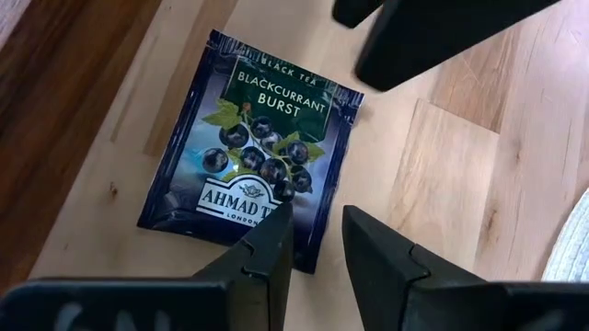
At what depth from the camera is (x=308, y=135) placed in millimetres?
117

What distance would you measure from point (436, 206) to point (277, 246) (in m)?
0.083

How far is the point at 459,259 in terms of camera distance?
0.401 feet

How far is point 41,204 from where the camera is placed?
92 mm

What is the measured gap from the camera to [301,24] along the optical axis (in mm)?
129

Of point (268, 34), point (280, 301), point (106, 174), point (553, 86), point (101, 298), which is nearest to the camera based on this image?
point (101, 298)

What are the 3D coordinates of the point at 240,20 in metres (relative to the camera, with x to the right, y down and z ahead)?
(-0.024, -0.062, 0.125)

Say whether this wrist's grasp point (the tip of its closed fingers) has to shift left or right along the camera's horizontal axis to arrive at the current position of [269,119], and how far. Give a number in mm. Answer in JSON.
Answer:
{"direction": "left", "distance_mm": 21}

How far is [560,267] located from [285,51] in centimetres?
15.1

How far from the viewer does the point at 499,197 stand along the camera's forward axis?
0.429ft

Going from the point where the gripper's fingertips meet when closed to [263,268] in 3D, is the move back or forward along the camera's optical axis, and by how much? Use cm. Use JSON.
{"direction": "back", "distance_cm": 4.8}

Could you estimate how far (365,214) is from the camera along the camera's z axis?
95mm

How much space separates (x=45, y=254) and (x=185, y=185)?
0.163ft

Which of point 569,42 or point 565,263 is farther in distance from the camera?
point 569,42

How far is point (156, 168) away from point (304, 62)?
2.87 inches

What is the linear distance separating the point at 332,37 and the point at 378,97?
1.32 inches

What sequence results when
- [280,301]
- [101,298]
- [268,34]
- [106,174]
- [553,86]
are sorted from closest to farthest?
1. [101,298]
2. [280,301]
3. [106,174]
4. [268,34]
5. [553,86]

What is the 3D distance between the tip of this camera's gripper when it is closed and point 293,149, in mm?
29

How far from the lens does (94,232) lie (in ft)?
0.333

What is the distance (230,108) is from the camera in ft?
0.373

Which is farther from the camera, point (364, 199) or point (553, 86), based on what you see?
point (553, 86)

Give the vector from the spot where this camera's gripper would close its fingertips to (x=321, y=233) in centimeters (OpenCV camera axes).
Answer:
(-0.1, 0.6, 0.4)

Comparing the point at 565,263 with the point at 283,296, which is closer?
the point at 283,296

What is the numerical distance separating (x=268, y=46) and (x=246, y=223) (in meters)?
0.074

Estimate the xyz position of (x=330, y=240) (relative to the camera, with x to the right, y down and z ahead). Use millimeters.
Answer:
(13, 28, 115)

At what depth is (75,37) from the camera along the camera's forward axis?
8.5cm

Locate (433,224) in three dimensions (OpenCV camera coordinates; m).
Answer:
(0.057, 0.024, 0.123)
